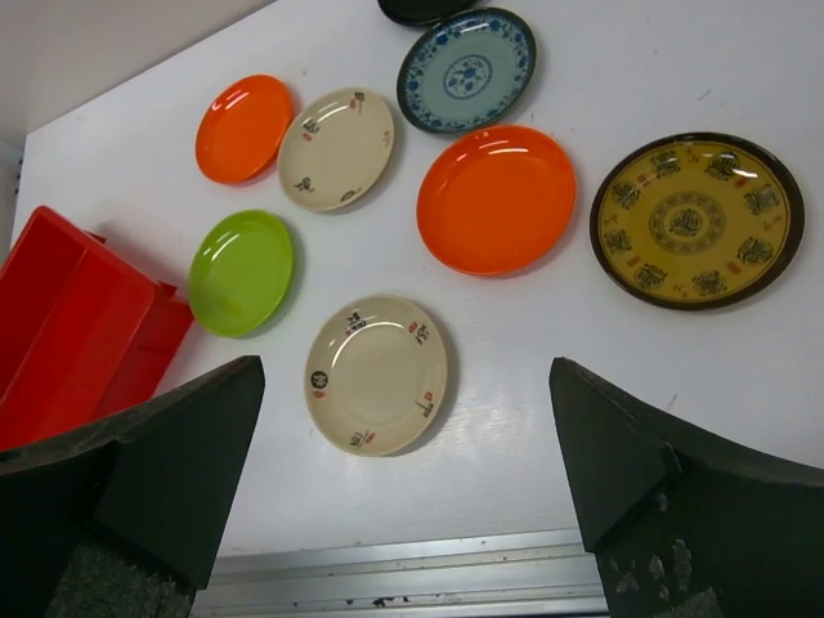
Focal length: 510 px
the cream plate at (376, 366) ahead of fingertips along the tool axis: 190mm
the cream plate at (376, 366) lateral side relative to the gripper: Left
